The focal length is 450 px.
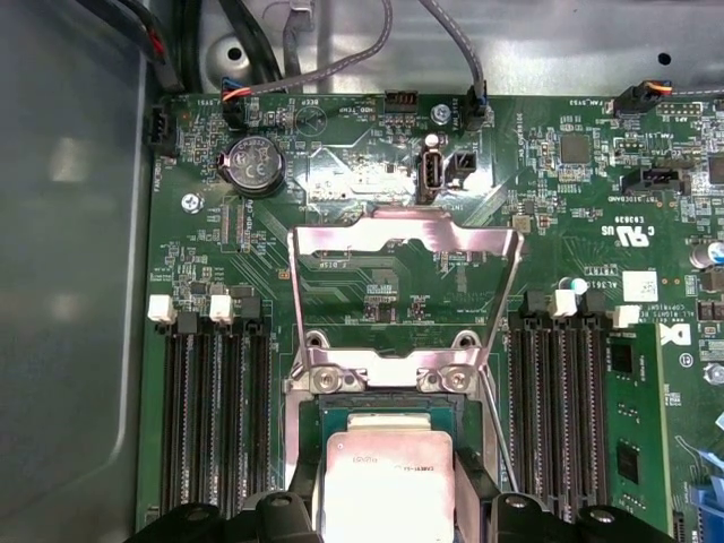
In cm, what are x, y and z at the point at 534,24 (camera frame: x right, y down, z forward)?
(7.5, -11.0, 19.2)

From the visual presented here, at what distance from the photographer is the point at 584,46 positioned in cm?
19.1

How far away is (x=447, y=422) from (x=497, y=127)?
11.3cm

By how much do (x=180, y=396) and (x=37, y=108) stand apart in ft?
0.324

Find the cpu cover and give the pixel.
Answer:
(408,232)

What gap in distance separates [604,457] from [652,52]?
0.169 meters

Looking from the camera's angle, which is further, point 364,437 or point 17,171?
point 364,437

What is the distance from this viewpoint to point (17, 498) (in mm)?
108

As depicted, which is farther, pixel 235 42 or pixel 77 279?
pixel 235 42

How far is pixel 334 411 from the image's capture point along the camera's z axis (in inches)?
5.98

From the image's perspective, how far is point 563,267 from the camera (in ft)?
0.552

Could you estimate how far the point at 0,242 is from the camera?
103 mm

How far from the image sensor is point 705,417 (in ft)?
0.535

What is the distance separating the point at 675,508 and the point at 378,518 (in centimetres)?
11.0

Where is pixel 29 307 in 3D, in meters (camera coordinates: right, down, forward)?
(-0.084, 0.008, 0.112)

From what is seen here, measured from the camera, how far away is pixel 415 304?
0.166 m

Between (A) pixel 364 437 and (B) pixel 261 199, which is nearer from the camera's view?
(A) pixel 364 437

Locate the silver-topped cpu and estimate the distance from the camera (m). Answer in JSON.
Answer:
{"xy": [391, 487], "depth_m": 0.142}

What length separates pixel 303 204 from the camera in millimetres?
169
